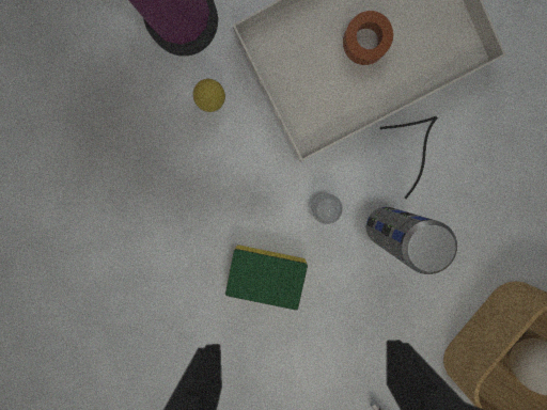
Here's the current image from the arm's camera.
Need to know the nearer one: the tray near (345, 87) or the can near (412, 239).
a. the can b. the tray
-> a.
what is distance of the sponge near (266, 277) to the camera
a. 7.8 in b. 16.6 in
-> b.
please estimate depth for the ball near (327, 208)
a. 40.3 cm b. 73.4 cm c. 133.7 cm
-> a.
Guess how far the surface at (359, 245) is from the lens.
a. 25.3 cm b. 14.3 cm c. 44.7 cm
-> c.
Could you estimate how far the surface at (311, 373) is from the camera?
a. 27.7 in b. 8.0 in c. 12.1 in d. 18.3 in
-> d.
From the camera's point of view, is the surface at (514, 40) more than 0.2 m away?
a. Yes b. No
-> a.
